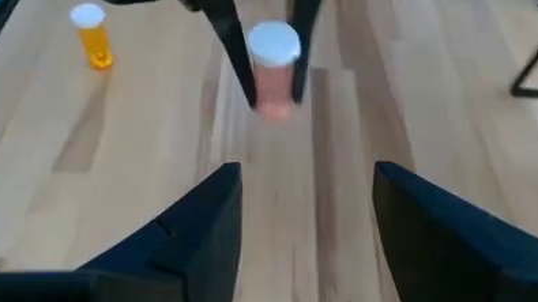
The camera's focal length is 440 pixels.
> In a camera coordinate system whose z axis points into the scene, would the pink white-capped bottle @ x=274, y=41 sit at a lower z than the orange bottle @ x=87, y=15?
Yes.
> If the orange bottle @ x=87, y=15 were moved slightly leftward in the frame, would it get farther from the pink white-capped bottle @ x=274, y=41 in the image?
Yes.
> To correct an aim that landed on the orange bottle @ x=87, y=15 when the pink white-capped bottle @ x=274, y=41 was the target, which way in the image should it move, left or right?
Right.
